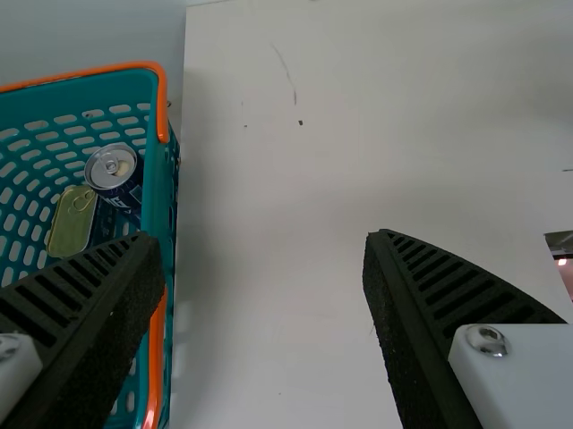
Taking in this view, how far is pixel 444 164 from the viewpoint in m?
0.326

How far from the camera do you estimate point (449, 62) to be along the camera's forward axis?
380 mm

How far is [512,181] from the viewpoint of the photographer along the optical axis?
12.28 inches

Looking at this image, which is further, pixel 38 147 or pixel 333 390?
pixel 38 147

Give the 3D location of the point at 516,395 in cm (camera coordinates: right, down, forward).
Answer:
(3.7, 3.0, 5.6)

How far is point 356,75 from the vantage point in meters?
0.384

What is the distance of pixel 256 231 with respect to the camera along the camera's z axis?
0.315 m

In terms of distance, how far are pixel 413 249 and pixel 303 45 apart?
37.1cm

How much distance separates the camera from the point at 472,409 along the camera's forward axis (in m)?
0.060

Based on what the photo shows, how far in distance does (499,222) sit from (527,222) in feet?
0.077

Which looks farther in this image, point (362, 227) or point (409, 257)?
point (362, 227)

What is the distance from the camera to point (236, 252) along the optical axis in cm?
30.8

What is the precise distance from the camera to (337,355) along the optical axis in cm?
26.4

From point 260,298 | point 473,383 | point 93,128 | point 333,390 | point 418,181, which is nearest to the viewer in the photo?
point 473,383

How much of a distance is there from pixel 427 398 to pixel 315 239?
24.0 cm

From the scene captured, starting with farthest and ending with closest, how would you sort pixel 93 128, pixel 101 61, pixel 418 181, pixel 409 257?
1. pixel 101 61
2. pixel 93 128
3. pixel 418 181
4. pixel 409 257

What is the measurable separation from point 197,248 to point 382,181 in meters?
0.180

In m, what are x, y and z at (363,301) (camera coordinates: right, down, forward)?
(0.062, 0.074, 0.279)

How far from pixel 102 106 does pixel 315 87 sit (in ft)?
0.810

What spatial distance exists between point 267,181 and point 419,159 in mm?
147

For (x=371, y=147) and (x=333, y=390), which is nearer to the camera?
(x=333, y=390)

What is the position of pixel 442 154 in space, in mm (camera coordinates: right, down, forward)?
(149, -52, 331)

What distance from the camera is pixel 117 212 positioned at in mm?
500
